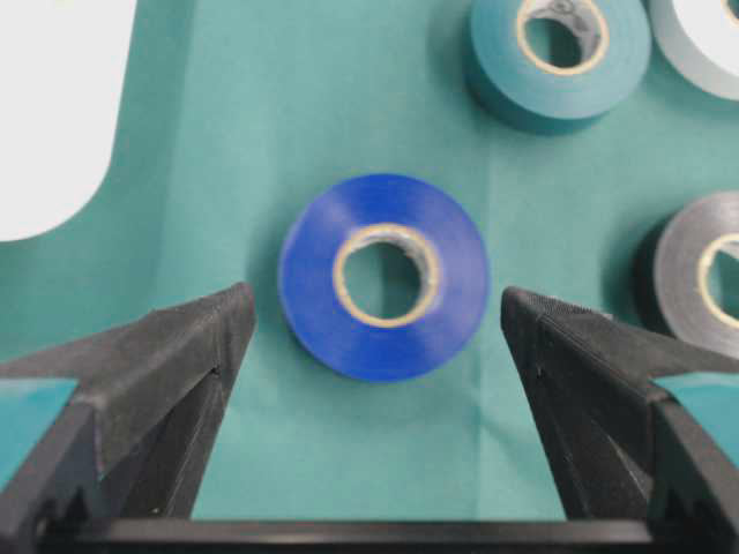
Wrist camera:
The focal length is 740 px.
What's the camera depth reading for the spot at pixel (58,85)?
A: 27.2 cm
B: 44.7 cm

A

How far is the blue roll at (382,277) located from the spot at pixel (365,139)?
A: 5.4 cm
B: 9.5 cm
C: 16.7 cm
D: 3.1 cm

A

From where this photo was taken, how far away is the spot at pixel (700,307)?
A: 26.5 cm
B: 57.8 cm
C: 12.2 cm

A

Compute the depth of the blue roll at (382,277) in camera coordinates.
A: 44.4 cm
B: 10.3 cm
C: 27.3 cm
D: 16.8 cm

C

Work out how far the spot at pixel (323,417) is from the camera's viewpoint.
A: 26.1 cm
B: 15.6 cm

A

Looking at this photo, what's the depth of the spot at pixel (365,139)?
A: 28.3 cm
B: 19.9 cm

A

